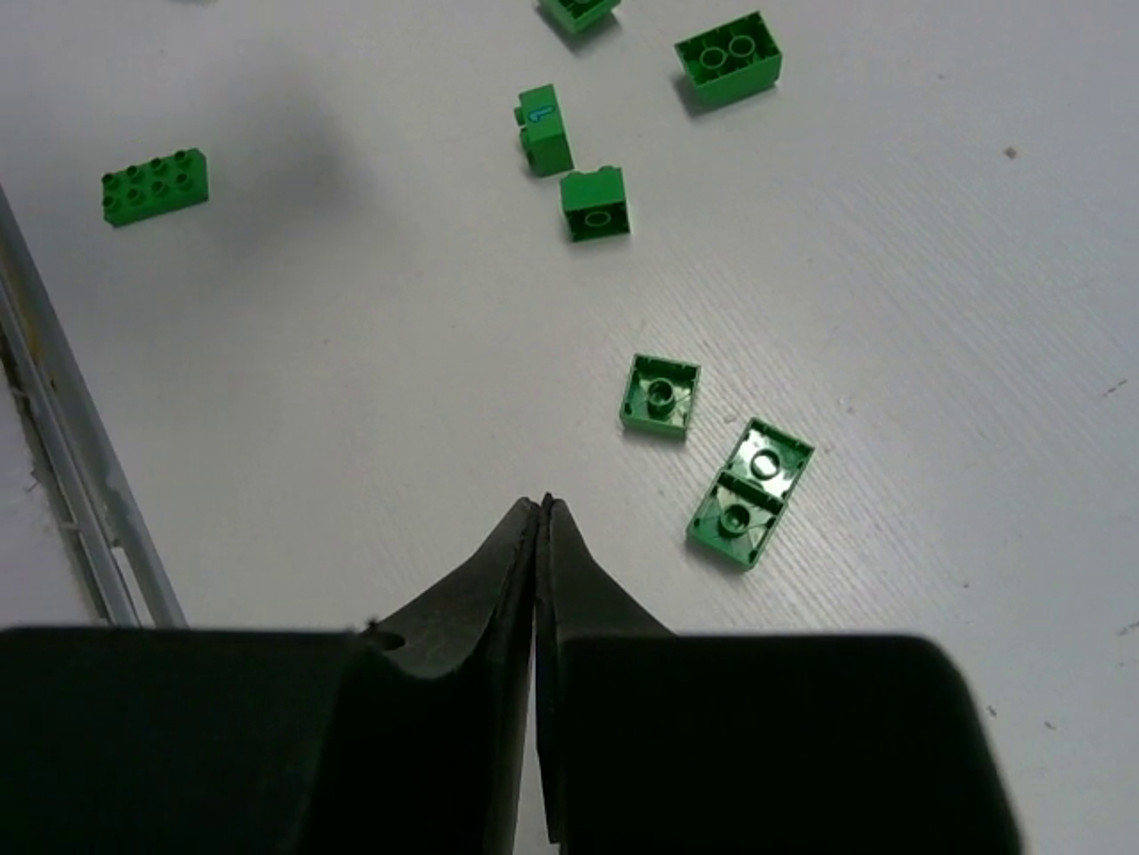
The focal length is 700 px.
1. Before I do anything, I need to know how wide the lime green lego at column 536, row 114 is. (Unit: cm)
2.2 centimetres
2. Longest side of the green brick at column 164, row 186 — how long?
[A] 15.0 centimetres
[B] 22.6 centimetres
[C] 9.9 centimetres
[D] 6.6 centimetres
D
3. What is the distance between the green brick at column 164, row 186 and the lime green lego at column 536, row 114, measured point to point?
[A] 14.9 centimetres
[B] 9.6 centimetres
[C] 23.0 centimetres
C
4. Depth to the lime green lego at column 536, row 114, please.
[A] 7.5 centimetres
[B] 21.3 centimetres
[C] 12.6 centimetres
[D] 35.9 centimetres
D
